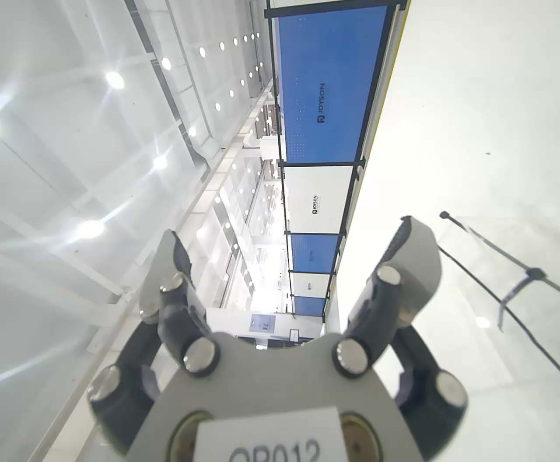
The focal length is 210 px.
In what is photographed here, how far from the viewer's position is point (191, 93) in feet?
19.930

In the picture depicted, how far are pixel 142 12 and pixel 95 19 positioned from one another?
4.398 ft

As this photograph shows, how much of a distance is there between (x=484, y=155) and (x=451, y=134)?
0.053 meters

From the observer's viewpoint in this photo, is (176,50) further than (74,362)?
Yes

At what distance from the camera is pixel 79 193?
378.8 cm

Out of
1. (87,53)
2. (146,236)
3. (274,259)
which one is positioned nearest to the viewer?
(87,53)

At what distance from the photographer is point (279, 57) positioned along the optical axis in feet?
5.876

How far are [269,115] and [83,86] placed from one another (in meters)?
6.780

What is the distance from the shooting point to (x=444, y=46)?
0.216 meters

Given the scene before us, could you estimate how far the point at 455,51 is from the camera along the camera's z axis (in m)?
0.201

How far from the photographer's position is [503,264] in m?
0.149

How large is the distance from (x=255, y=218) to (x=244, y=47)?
23.114ft

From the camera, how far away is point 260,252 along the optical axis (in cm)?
763.0

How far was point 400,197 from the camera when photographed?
320 millimetres

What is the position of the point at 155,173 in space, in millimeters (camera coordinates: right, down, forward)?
(-3484, -1281, 5324)

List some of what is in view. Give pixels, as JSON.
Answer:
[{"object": "clear plastic sheet", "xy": [472, 245]}, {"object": "zip ties", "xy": [484, 286]}]

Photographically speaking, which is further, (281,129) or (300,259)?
(300,259)

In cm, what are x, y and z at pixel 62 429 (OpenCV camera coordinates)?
(-382.4, 362.4, 325.6)
